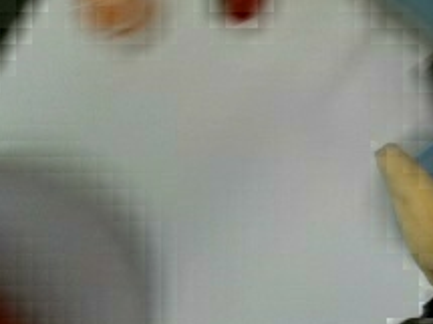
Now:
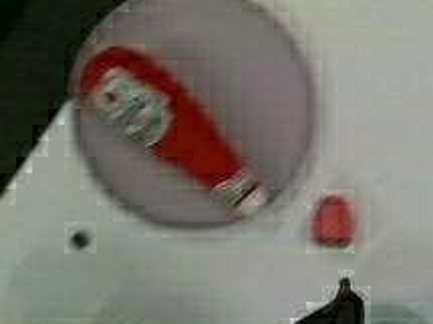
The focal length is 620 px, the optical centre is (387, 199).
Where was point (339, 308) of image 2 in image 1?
on the gripper
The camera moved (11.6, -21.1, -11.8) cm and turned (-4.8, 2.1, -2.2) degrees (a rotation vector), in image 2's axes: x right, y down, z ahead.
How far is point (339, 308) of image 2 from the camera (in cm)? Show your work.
Same point in image 1: it moves with the camera, so can't triangulate
Depth: about 14.3 cm
